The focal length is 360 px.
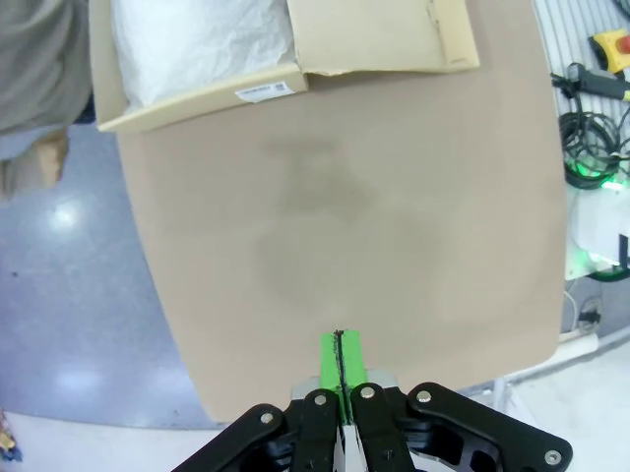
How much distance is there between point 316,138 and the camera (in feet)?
1.378

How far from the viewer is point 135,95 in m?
0.330

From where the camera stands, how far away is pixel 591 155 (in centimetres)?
48.8

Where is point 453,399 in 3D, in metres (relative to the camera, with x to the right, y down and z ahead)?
(0.040, 0.047, 0.094)

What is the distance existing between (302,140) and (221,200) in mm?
127

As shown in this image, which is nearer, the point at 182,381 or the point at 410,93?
the point at 410,93

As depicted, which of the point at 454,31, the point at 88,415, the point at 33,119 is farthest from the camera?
the point at 88,415

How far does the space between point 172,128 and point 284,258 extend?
225mm

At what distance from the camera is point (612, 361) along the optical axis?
1360mm

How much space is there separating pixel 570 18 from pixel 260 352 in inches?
32.35

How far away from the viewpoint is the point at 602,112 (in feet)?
1.669

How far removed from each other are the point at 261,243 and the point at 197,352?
0.673ft

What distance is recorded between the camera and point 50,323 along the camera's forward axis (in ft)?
5.263

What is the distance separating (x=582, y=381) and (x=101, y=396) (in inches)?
104.80

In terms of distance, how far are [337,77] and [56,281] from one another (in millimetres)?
1844

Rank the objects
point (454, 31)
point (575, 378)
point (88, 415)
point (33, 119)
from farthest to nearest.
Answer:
1. point (88, 415)
2. point (575, 378)
3. point (33, 119)
4. point (454, 31)

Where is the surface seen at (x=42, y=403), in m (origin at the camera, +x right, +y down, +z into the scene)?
(-1.988, 1.168, 1.834)

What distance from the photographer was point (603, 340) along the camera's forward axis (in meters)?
1.513

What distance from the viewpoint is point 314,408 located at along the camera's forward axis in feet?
0.315

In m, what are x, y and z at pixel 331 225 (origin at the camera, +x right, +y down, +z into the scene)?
(0.017, -0.021, 0.448)

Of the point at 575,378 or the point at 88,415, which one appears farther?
the point at 88,415

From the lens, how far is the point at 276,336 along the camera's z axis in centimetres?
49.1

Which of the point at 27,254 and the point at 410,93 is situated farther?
the point at 27,254
